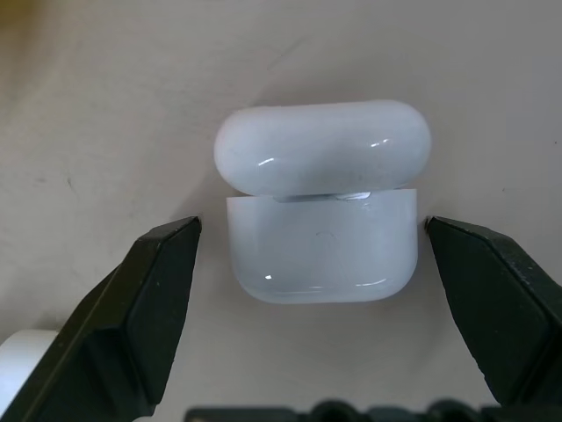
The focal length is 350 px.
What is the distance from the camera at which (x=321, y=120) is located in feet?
0.250

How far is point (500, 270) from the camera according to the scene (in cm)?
7.0

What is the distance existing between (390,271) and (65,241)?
0.093 m

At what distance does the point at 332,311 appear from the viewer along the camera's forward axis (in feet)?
0.303

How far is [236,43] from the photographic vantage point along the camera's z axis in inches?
3.71

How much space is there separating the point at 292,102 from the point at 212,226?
4.1 centimetres

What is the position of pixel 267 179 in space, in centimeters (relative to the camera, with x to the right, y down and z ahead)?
(-0.3, -0.7, 7.9)

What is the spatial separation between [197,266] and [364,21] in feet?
0.267

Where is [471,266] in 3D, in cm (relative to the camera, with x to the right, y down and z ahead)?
(4.3, 1.3, 7.8)

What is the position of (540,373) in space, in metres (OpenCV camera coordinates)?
(0.047, 0.029, 0.062)

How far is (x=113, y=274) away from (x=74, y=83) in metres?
0.063

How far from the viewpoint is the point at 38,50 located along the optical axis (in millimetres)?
96

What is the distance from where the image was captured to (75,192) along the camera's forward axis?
0.101m

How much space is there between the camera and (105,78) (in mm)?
97

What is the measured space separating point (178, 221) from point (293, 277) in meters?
0.035

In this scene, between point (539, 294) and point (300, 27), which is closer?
point (539, 294)

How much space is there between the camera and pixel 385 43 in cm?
9.3

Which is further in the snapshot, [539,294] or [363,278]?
[363,278]

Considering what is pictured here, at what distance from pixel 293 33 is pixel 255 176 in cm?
4.4

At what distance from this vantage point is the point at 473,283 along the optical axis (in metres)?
0.078

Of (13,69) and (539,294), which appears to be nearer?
(539,294)
